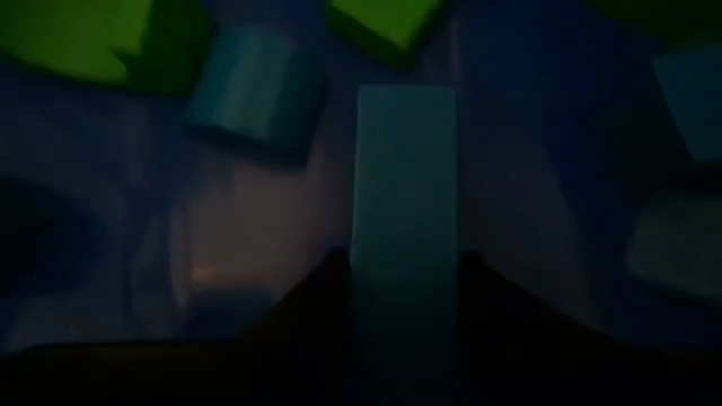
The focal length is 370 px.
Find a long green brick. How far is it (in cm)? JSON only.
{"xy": [385, 24], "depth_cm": 11.1}
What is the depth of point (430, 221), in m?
0.098
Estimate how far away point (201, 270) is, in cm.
11.8
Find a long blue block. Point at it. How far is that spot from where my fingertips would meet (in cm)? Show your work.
Where the fingertips would meet: at (398, 266), depth ≈ 10.9 cm
Long blue block: at (404, 252), depth ≈ 9.7 cm
Ahead = object depth − fingertip depth = 9.7 − 10.9 = -1.2 cm
Right of the fingertips ≈ 0.0 cm
Down from the fingertips ≈ -0.6 cm
Distance = √(ahead² + right² + down²) = √((-1.2)² + 0.0² + (-0.6)²) = 1.3 cm
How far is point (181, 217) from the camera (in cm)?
12.1
